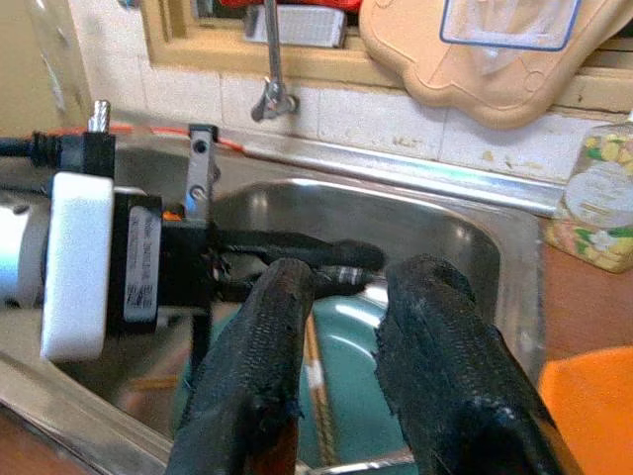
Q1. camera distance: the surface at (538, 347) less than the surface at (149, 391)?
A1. yep

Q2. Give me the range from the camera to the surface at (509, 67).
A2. 444mm

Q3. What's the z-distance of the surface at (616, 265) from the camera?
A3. 367mm

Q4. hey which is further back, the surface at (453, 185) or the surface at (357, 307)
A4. the surface at (453, 185)

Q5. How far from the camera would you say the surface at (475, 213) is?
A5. 460mm

